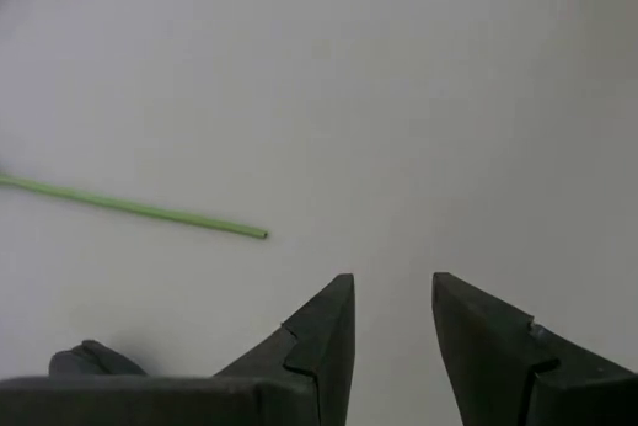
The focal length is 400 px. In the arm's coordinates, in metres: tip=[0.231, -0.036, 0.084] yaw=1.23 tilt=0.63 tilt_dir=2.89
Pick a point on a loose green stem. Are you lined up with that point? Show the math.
Loose green stem: pixel (117, 206)
Going straight down, the gripper lands at: (386, 315)
Gap right in the image ≈ -0.157 m
Gap up in the image ≈ 0.063 m
Image right, in the arm's axes = (cos(yaw), sin(yaw)) = (cos(1.23), sin(1.23)) = (0.334, 0.942)
Image up, in the arm's axes = (-sin(yaw), cos(yaw)) = (-0.942, 0.334)
Move = gap right * image right + gap up * image up = -0.157 * (0.334, 0.942) + 0.063 * (-0.942, 0.334) = (-0.112, -0.127) m
New position = tip + move = (0.231, -0.036) + (-0.112, -0.127) = (0.119, -0.163) m
Distance to move = sqrt((-0.112)^2 + (-0.127)^2) = 0.169 m
Lined up (within 0.02 m)? 0.169 >= 0.02, so no
